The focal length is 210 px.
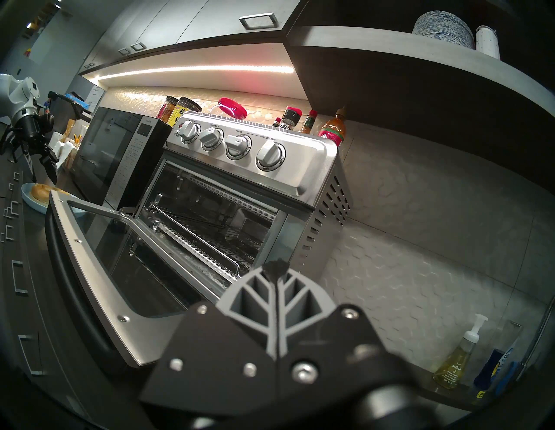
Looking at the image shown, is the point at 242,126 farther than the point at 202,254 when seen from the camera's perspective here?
No

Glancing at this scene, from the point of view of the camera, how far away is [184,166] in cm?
44.1

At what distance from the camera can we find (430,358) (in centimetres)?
46.2

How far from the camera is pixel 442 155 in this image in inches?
21.91

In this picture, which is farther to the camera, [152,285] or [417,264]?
[417,264]

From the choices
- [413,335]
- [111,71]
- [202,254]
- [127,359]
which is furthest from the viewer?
[111,71]

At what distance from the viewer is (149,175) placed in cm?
50.2

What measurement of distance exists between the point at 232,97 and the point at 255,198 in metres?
0.812

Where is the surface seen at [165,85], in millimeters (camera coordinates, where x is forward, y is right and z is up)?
(1237, -697, 794)

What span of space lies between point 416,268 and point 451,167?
1.009 feet

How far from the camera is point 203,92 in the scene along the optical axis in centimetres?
106.3

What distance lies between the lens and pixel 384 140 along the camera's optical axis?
2.088ft

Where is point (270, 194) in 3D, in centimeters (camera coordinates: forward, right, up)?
(33.4, -0.7, 2.4)

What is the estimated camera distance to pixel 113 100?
1636mm

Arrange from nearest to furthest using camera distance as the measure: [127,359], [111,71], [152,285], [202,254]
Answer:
[127,359]
[152,285]
[202,254]
[111,71]

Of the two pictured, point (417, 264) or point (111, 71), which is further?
point (111, 71)

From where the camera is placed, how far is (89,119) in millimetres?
1488

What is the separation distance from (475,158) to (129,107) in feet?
6.602

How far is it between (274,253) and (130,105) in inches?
69.91

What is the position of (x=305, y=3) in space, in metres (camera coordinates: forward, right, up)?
(0.459, 0.081, 0.537)

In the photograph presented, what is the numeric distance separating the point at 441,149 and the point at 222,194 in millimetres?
632

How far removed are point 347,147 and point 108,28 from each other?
2280mm

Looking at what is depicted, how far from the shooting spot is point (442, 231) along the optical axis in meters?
0.524
